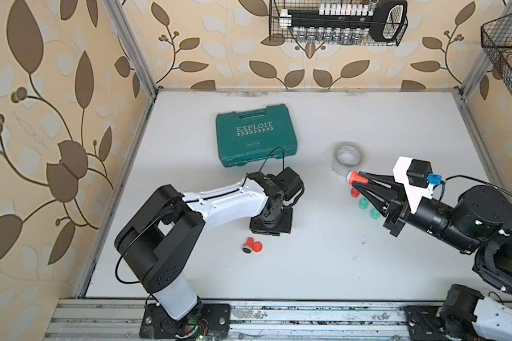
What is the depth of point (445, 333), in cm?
72.8
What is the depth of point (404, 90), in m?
1.252
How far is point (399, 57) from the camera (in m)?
1.143
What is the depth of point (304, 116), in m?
1.148
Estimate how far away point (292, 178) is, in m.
0.734
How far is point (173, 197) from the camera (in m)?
0.491
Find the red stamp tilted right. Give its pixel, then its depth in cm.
(247, 249), 84.9 cm
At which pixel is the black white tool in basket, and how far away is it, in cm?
(385, 20), 85.3 cm
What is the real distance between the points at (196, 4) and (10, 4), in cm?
45.5
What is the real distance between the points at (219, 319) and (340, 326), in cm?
28.0
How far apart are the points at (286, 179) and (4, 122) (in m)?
0.569
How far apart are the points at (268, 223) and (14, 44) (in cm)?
63.8
